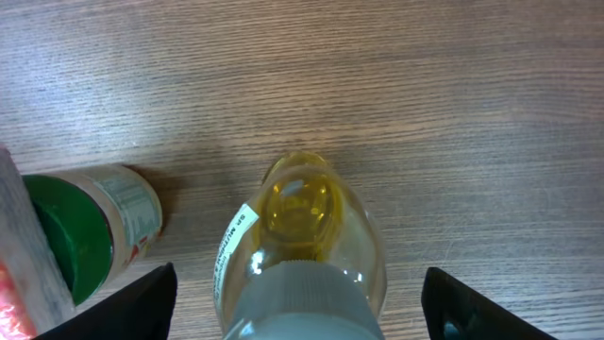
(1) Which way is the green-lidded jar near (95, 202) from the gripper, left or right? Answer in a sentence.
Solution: Relative to the end effector, the green-lidded jar near (95, 202) falls on the left.
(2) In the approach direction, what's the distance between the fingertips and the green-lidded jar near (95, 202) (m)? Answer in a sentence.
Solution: The fingertips would draw even with the green-lidded jar near (95, 202) after a forward move of 0.050 m.
